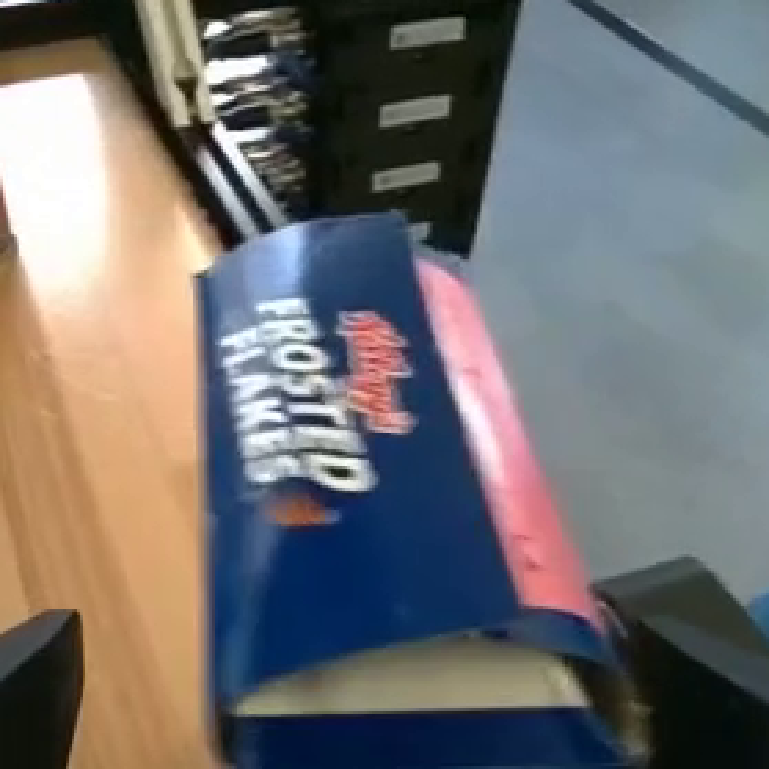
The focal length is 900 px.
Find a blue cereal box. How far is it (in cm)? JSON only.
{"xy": [420, 751], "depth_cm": 7.6}
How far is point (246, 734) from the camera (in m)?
0.077
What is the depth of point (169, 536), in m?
0.248
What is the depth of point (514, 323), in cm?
159.8
